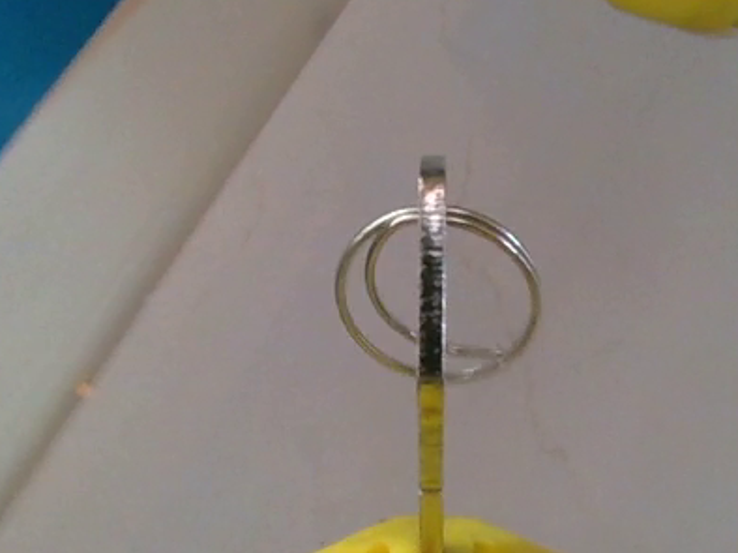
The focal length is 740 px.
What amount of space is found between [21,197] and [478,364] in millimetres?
340

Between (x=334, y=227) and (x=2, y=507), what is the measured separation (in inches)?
12.09

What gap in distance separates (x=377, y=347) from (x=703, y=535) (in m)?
0.18

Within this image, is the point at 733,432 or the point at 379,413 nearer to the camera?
the point at 733,432

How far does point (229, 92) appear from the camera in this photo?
22.95 inches

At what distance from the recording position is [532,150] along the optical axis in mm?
391

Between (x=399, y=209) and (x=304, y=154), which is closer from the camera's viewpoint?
(x=399, y=209)

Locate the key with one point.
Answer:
(429, 400)

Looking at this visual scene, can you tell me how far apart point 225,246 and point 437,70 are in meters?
0.19

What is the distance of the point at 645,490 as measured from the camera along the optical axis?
0.861 ft

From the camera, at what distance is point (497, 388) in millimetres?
325

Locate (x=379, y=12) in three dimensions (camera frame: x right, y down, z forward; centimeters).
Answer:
(0.8, -20.3, 56.9)

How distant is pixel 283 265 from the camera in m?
0.47

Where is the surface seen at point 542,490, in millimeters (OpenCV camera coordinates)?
(69, 85, 287)

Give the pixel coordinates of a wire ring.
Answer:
(469,297)

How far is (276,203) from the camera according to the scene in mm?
511

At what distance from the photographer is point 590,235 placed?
338mm

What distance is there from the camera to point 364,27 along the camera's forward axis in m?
0.57

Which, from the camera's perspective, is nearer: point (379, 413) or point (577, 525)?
point (577, 525)
